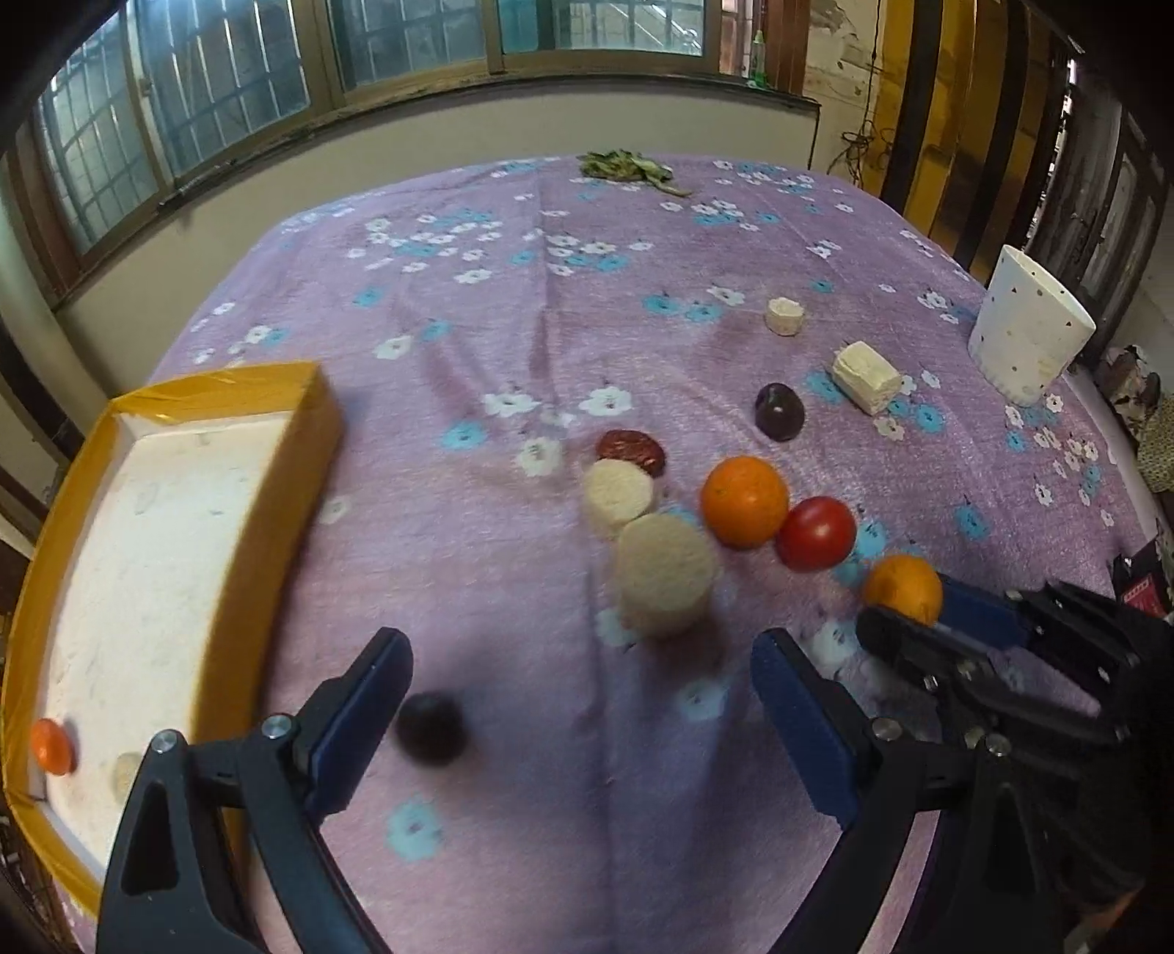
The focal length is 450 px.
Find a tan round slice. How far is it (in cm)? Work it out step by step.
Position in the image: (666, 564)
Edges: (666, 514), (666, 636)
Apparent size = 636 - 514 = 122 px
Real size: about 4.1 cm
Depth = focal length * real size / apparent size = 450 * 4.1 / 122 = 15.1 cm
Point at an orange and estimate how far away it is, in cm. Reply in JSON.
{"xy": [743, 494], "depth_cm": 15.5}
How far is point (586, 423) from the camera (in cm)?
20.7
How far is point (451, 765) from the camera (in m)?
0.132
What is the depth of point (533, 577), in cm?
17.0
